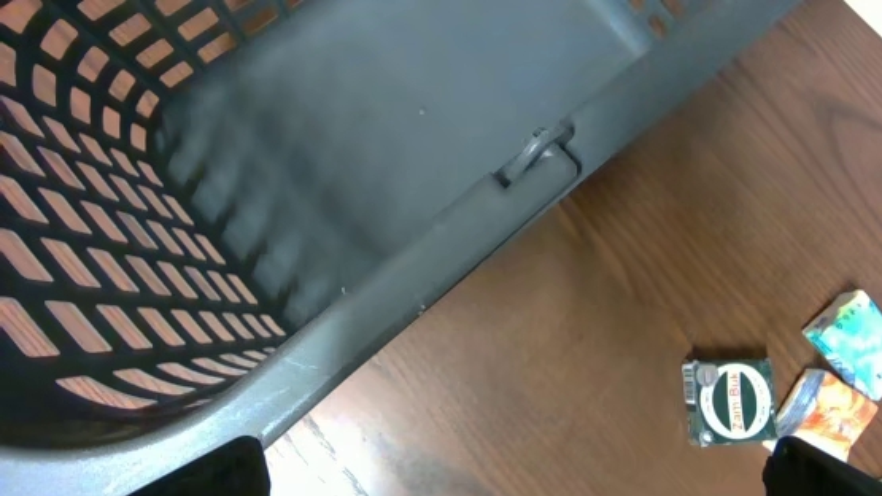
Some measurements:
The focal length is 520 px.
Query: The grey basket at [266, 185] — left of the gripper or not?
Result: yes
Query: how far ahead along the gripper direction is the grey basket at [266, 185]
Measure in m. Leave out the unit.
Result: 0.286
